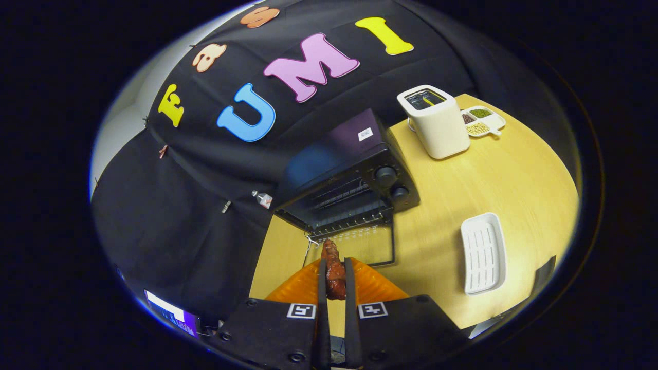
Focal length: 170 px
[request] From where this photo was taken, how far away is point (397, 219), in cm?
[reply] In this image, the depth of point (397, 219) is roughly 36.6 centimetres.
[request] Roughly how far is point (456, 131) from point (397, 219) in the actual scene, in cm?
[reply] The 3D distance between point (456, 131) and point (397, 219) comes to 27.8 centimetres.
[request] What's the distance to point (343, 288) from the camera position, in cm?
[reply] From where the picture was taken, point (343, 288) is about 9.7 centimetres away.
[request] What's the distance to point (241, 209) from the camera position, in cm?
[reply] The distance from the camera to point (241, 209) is 101.3 centimetres.
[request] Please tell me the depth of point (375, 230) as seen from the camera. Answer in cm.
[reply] Point (375, 230) appears at a camera distance of 38.4 centimetres.
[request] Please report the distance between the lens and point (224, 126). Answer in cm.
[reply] In this image, the depth of point (224, 126) is roughly 70.3 centimetres.
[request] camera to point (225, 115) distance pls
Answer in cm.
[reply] The depth of point (225, 115) is 65.8 centimetres.
